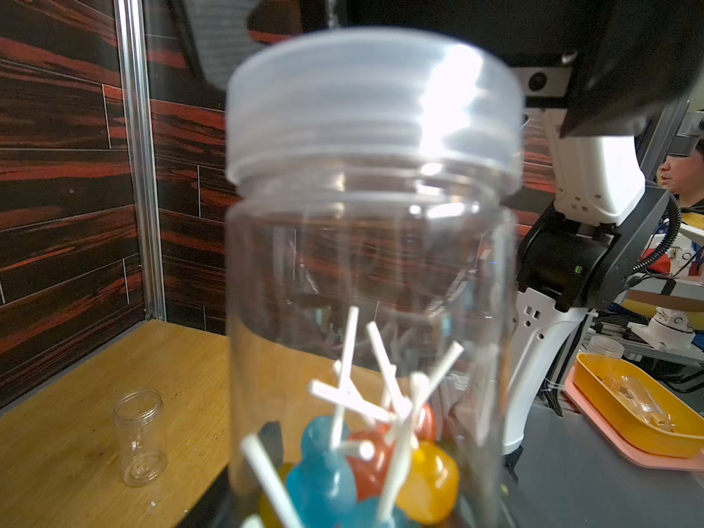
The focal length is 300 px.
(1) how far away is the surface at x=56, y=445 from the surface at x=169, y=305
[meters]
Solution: Approx. 0.385 meters.
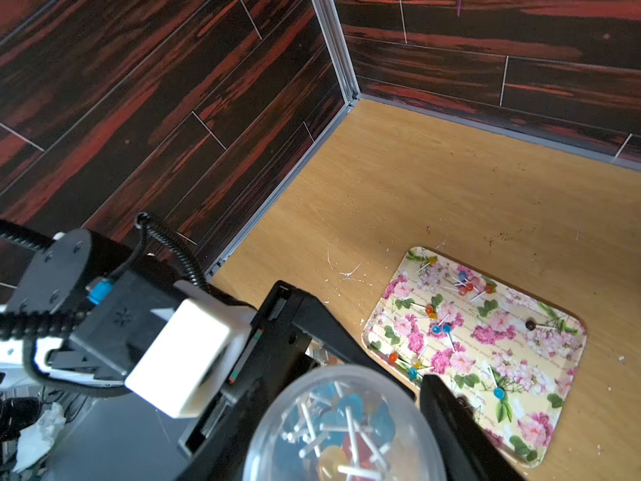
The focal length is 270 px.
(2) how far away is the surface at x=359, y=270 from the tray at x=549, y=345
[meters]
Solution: Approx. 0.332 meters.
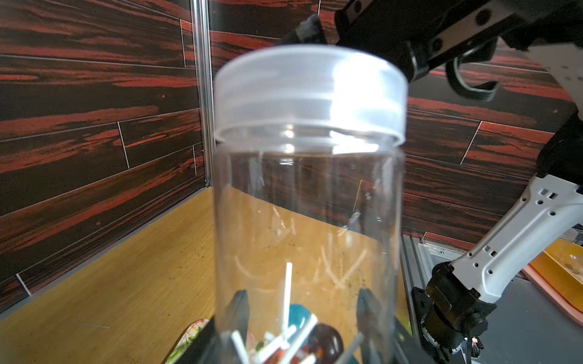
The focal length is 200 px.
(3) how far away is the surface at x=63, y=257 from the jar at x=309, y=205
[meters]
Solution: Approx. 0.624 meters.
